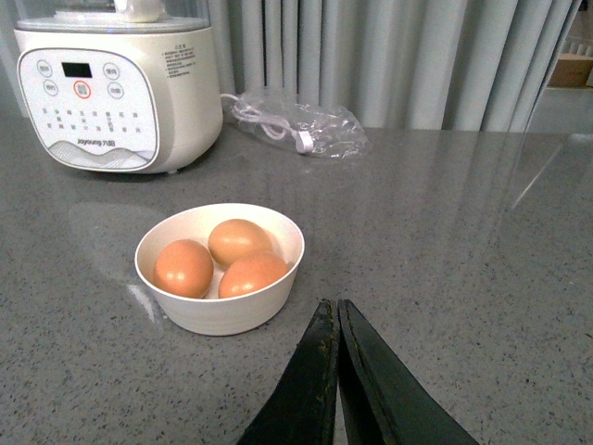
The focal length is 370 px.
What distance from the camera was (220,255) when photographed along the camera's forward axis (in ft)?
0.94

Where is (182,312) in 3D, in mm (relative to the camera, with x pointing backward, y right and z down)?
(-231, -72, 54)

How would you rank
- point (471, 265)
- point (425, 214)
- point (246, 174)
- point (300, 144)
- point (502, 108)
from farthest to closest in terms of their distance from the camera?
point (502, 108) → point (300, 144) → point (246, 174) → point (425, 214) → point (471, 265)

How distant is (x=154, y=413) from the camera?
20.7cm

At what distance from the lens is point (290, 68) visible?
0.63 m

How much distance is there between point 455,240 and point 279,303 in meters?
0.20

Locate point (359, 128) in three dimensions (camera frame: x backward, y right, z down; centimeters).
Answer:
(-54.8, 9.2, -14.7)

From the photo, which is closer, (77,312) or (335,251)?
(77,312)

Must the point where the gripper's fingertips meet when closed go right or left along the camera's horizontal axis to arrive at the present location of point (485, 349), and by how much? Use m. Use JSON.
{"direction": "right", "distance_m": 0.120}

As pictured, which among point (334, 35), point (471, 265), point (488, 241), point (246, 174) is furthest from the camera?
point (334, 35)

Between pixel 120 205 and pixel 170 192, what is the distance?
0.187 feet

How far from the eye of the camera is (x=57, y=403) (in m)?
0.21

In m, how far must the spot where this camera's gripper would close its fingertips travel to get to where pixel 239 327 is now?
0.16

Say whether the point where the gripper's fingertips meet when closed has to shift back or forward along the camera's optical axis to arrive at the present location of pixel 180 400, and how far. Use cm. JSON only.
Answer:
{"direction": "forward", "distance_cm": 11.4}

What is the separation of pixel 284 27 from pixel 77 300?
1.685 feet

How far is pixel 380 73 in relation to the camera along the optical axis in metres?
0.64

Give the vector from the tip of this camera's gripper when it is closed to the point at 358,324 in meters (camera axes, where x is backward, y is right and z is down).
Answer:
(0.014, 0.006, 0.000)

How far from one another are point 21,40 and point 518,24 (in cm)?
67.7

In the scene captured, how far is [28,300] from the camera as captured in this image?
0.28m

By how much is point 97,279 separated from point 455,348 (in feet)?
0.92

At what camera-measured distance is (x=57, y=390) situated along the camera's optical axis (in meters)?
0.22

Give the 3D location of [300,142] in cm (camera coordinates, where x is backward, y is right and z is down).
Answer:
(-54.1, 0.5, -12.4)

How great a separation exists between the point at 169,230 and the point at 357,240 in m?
0.17

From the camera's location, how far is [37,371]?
228mm

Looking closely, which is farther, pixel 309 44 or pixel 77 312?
pixel 309 44

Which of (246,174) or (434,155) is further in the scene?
(434,155)

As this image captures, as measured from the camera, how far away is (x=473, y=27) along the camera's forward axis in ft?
1.97
